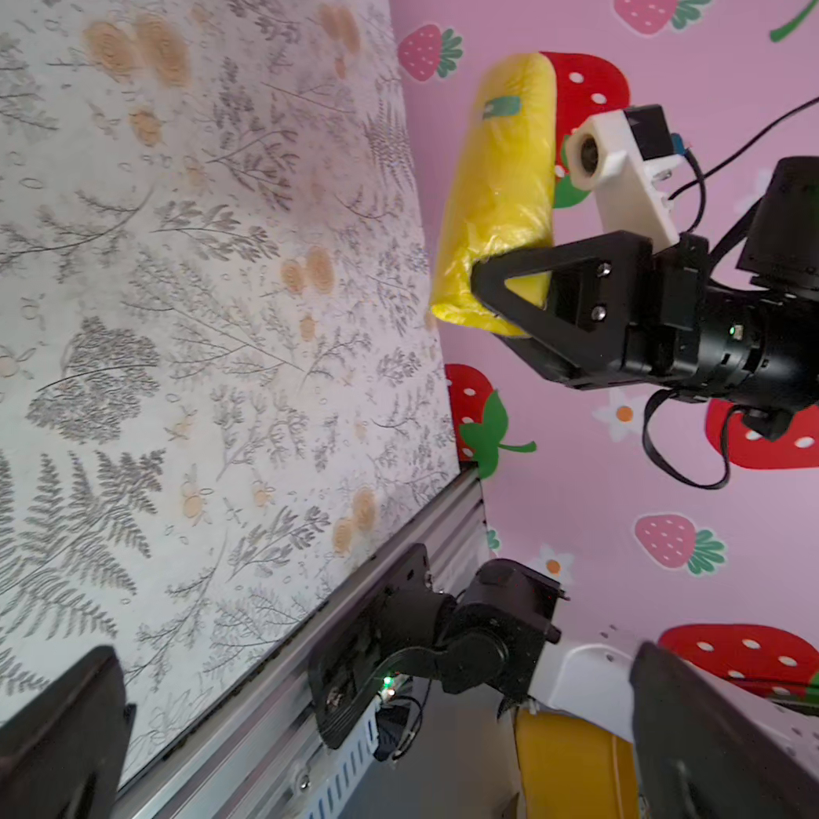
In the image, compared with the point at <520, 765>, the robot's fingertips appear higher.
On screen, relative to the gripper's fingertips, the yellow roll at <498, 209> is higher.
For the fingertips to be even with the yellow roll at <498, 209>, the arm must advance 203 millimetres.
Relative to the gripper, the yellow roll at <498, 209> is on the right.
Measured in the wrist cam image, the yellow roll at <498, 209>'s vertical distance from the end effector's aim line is 35 millimetres up.
